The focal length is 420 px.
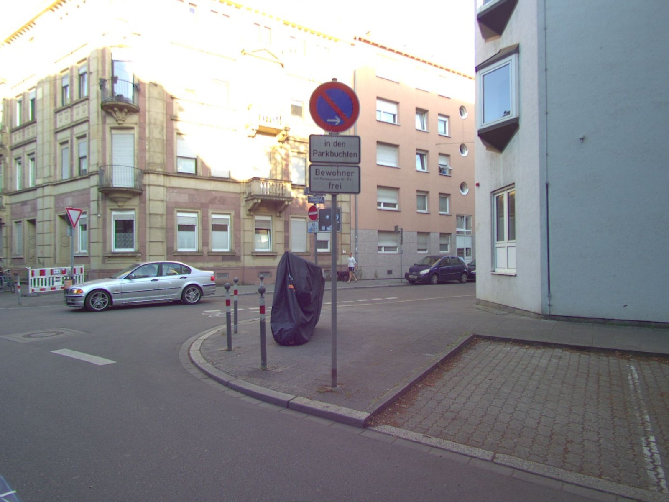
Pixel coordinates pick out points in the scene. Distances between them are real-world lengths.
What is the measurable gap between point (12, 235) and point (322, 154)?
25.7 meters

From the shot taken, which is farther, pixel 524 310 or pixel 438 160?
pixel 438 160

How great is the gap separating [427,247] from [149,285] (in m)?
20.7

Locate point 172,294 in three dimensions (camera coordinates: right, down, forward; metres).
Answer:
(-4.98, 1.30, 12.52)

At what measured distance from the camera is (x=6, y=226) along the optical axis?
22864 mm

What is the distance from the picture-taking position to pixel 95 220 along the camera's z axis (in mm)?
17764

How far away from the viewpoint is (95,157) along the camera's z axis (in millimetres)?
17925

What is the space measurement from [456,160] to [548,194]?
22870 mm

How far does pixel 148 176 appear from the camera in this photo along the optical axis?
18025mm

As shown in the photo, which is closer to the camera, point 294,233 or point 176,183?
point 176,183

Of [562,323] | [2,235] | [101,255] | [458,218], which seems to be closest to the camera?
[562,323]

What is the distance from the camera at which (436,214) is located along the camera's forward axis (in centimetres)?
2933

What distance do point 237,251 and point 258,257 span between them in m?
1.13

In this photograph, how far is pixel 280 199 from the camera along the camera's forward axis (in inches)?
814

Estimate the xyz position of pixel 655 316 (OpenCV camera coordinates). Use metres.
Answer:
(5.80, 1.14, 8.00)

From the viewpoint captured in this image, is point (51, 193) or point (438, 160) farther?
point (438, 160)

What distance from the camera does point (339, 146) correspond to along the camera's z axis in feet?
15.3

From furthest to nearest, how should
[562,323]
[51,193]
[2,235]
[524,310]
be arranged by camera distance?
1. [2,235]
2. [51,193]
3. [524,310]
4. [562,323]

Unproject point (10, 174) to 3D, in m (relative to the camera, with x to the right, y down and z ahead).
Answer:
(-18.81, -4.32, 22.96)

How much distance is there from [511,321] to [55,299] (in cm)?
1559

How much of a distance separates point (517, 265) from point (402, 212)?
17.3 m

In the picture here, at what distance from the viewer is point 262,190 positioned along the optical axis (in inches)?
799

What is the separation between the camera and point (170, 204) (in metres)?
18.7
